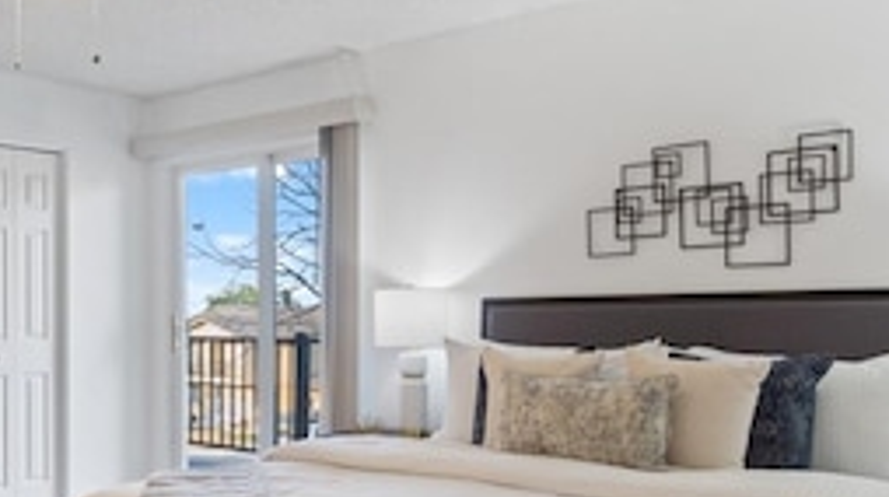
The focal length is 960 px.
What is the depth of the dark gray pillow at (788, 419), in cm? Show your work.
Opposite edges: (799, 354), (775, 470)
True size ~ 35.5 cm
Size in the image = sqrt((799 - 775)**2 + (470 - 354)**2) = 118 px
Distance from the camera = focal length * true size / size in the image = 960 * 35.5 / 118 = 288.8 cm
